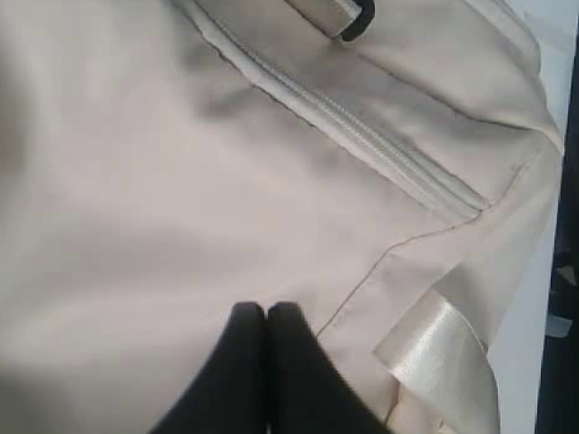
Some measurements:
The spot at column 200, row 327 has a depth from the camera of twenty-three centimetres.
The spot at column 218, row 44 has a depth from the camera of nineteen centimetres.
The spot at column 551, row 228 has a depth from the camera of forty-seven centimetres.
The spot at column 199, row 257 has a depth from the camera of twenty-one centimetres.
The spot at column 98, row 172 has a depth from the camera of twenty centimetres.
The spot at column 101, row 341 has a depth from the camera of twenty-one centimetres.
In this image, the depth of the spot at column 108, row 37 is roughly eighteen centimetres.
